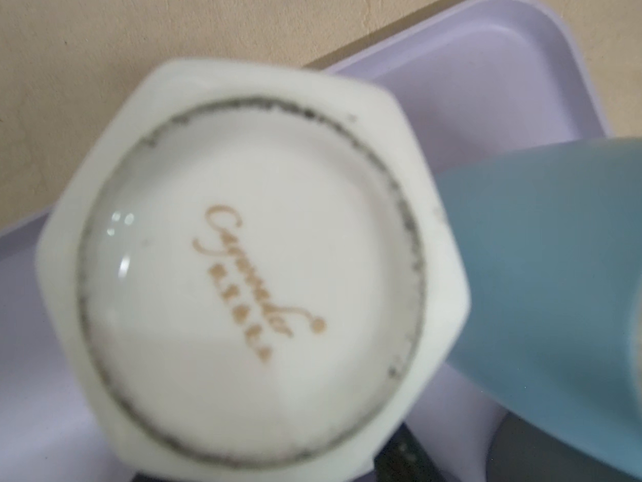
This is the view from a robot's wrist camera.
To lose sight of the light blue mug at (618, 307) as quickly as possible by panning, which way should the camera go, left or right?
Answer:
left
Seen from the camera, is the motion right or left when the hand shifts sideways from where the white six-sided mug at (245, 274) is to where the light blue mug at (618, 307) is?
Answer:
right
